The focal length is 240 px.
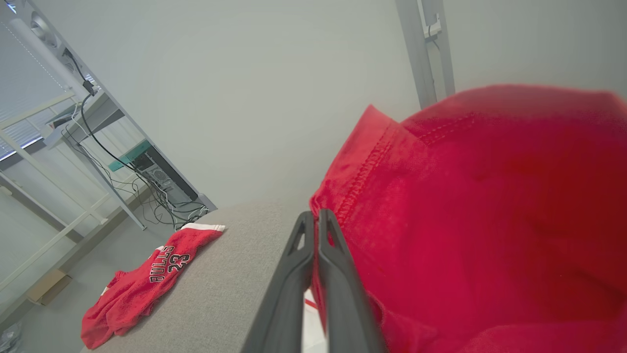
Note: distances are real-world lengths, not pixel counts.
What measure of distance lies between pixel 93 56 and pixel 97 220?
1.53 meters

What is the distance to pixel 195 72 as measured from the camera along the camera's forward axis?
26.56 inches

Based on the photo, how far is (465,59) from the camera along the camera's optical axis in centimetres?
45.6

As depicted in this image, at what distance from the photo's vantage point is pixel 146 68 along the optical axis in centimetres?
72.0

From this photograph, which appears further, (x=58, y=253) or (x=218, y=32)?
(x=58, y=253)

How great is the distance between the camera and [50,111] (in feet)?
5.63

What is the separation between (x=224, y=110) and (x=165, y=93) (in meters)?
0.21

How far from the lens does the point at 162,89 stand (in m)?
0.76

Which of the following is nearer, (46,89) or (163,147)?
(163,147)

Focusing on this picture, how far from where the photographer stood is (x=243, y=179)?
3.082ft

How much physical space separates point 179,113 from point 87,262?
4.902ft

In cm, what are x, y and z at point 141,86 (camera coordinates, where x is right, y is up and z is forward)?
(-56.1, 36.3, 77.7)

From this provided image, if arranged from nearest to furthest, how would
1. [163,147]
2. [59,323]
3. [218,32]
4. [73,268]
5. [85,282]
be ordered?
1. [218,32]
2. [163,147]
3. [59,323]
4. [85,282]
5. [73,268]

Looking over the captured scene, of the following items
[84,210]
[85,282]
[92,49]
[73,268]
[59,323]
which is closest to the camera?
[92,49]

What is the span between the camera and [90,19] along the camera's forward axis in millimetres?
662

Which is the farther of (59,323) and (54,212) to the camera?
(54,212)

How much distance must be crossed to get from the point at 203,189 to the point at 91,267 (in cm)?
113.1

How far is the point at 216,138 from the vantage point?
0.83 metres

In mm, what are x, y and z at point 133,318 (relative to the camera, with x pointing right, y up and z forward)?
(-249, -170, 328)

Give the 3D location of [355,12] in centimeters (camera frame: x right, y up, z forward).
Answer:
(8.4, 35.7, 46.0)

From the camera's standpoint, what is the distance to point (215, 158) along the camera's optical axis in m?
0.91

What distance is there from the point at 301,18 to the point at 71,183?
2.14 meters

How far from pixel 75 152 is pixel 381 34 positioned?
1.65 m
